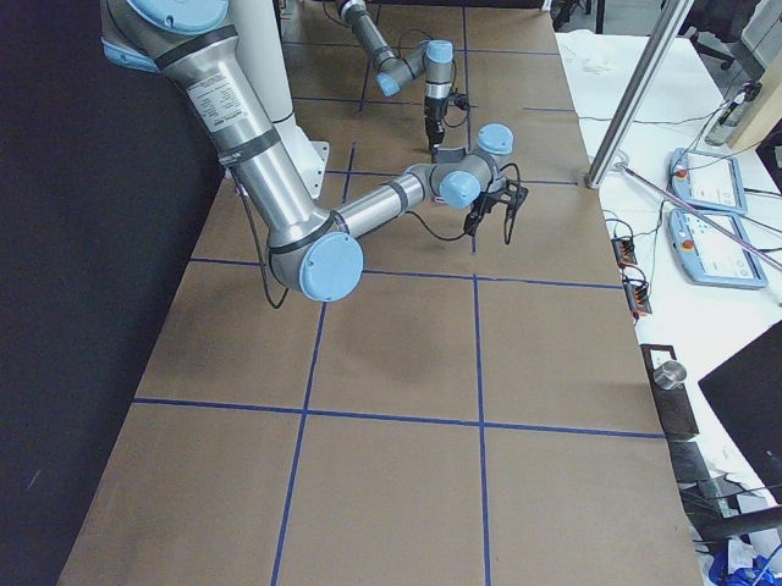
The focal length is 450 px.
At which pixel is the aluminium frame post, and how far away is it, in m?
(668, 23), 1.025 m
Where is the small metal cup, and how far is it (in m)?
(671, 375), 1.083 m
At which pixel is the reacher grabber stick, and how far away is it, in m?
(621, 160), 1.660 m
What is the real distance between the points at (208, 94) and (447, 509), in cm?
84.9
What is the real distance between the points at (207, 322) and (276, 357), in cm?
21.4
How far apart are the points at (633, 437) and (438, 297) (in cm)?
54.8
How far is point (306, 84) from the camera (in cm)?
177.3
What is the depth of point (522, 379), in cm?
106.8
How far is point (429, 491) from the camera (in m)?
0.927
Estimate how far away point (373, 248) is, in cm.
129.5
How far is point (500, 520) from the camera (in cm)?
89.6
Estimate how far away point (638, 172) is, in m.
1.615
